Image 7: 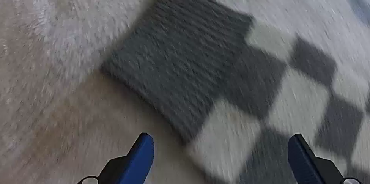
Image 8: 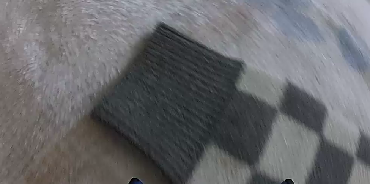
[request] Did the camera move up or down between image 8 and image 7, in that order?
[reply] down
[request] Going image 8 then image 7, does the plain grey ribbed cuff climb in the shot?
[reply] yes
